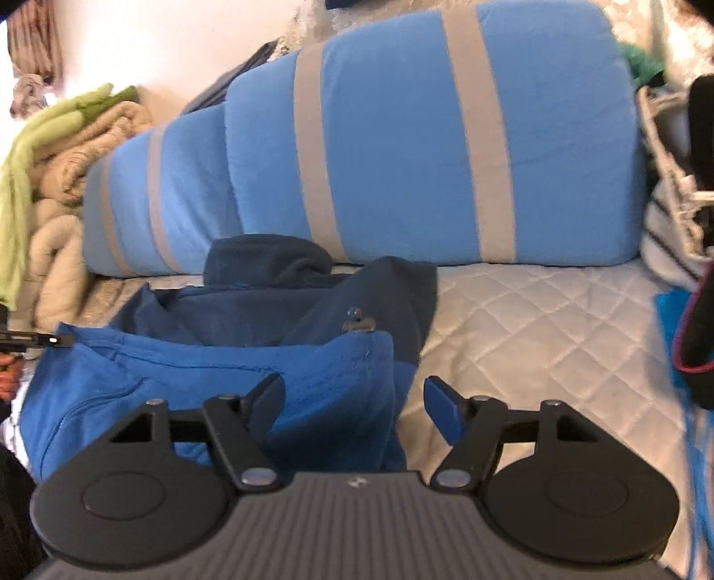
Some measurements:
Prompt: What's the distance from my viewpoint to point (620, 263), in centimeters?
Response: 28cm or so.

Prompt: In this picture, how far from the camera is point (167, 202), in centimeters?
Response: It's 52cm away.

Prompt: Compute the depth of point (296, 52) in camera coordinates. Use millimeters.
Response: Looks like 365mm.

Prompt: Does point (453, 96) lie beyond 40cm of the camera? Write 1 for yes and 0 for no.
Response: 0

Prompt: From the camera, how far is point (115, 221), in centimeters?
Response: About 58cm.

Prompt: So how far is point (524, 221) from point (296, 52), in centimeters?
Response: Roughly 37cm in a straight line.

